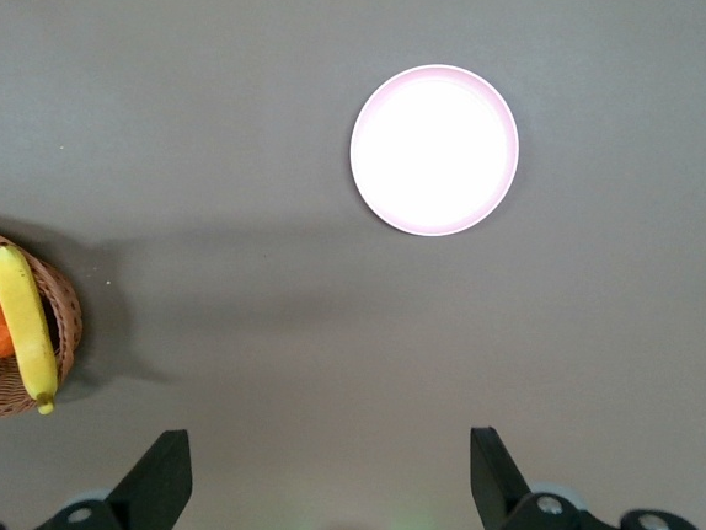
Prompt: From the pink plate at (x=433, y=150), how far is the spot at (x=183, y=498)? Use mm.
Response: Approx. 495 mm

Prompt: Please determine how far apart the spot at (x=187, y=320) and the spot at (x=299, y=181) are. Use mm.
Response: Approx. 240 mm

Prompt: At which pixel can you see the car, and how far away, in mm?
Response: I can't see the car here.

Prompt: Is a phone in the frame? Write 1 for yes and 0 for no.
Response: 0

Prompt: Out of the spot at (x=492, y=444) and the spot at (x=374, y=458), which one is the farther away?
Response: The spot at (x=374, y=458)

